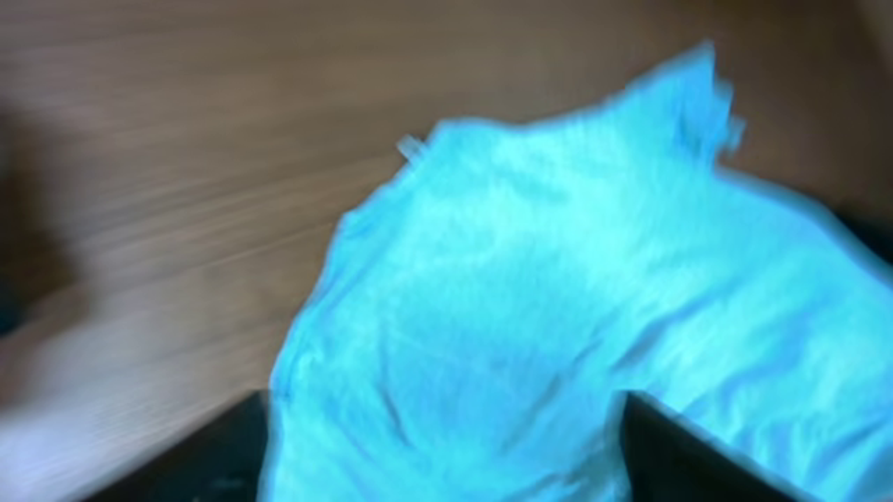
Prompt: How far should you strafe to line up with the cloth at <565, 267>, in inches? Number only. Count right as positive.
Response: 4.2

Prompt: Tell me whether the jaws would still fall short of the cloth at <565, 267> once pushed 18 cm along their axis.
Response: yes

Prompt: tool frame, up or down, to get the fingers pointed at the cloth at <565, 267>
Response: down

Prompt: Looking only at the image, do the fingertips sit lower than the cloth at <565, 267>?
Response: yes

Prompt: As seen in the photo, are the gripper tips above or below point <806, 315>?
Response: below

